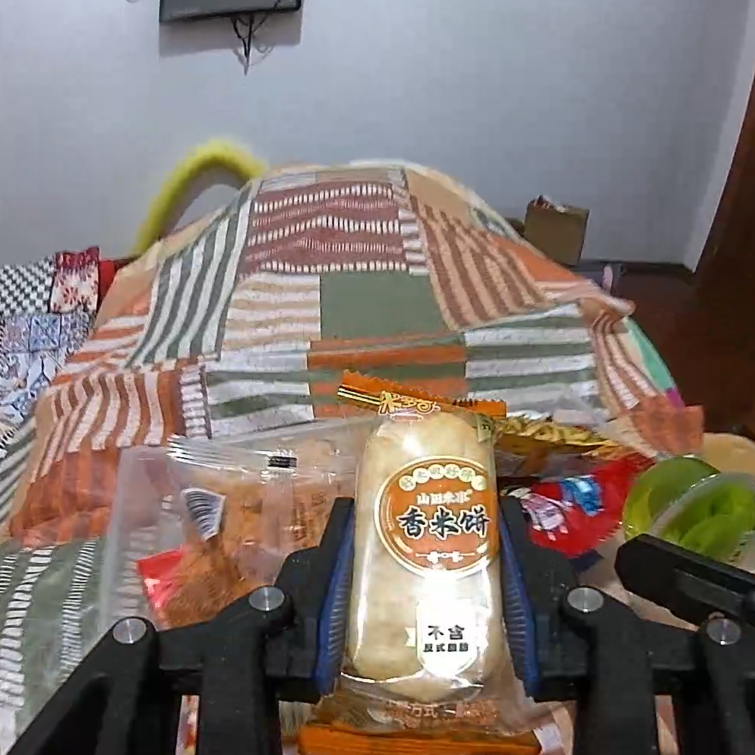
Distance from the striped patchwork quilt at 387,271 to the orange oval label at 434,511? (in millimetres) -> 386mm.
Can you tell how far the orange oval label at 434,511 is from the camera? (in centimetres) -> 10.4cm.
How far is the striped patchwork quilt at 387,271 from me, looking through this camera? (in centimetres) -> 45.8cm.
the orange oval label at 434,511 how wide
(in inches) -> 1.1in.
